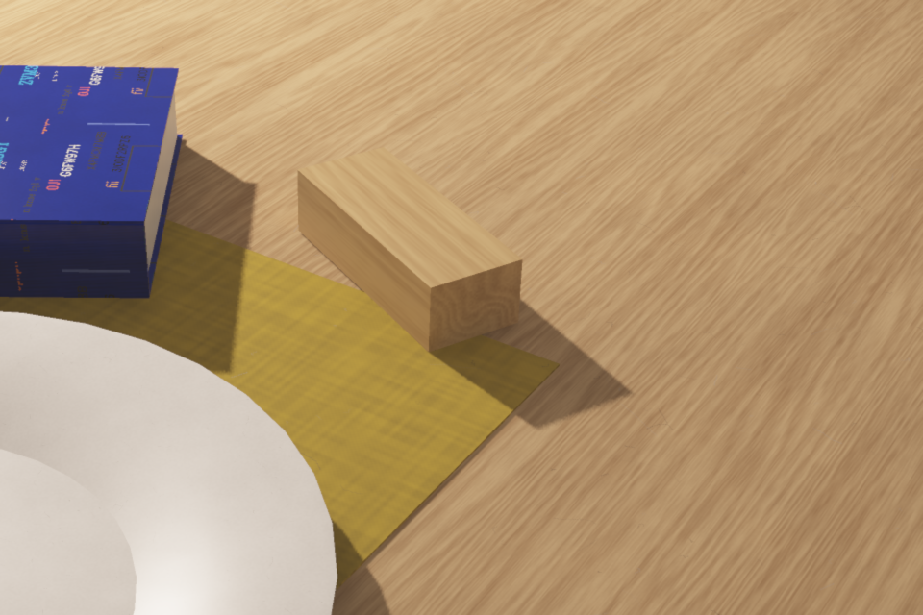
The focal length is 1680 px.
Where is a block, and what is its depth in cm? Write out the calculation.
Location: (410, 248)
Edge pixels: (365, 291), (449, 200)
Apparent size = sqrt((449 - 365)^2 + (291 - 200)^2) = 124 px
Real size ≈ 4.2 cm
Depth = focal length * real size / apparent size = 1680 * 4.2 / 124 = 56.9 cm
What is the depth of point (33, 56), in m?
0.72
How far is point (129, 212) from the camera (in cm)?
55.1
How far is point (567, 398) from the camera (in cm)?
52.5
